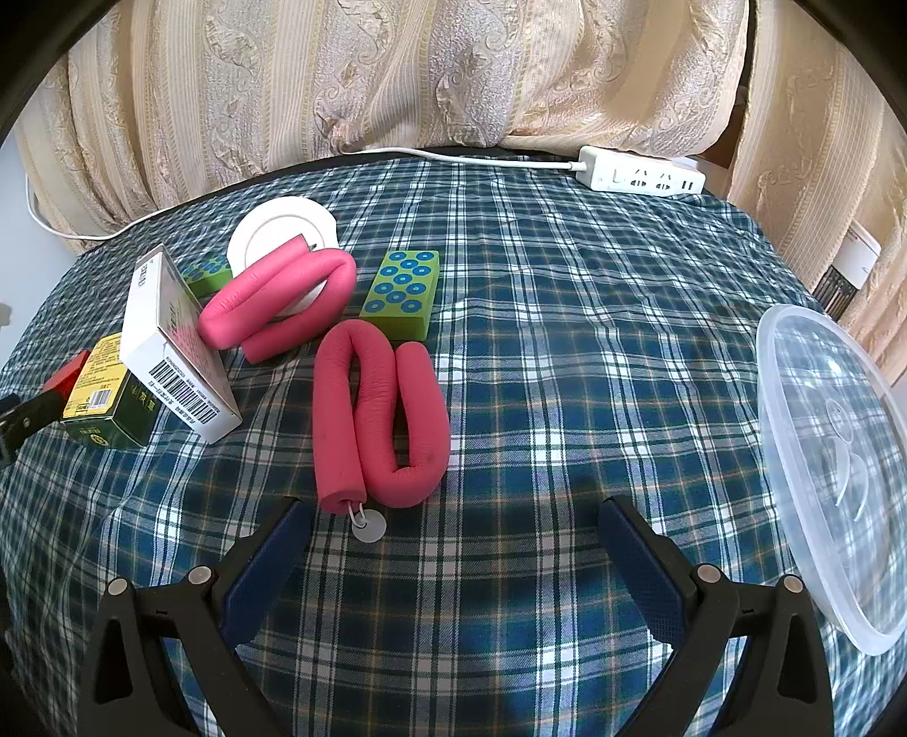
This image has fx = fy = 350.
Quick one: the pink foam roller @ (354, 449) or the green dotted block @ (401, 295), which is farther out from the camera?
green dotted block
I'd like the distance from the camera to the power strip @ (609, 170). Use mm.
279
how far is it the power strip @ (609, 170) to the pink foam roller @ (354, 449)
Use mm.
359
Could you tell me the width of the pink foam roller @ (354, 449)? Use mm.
47
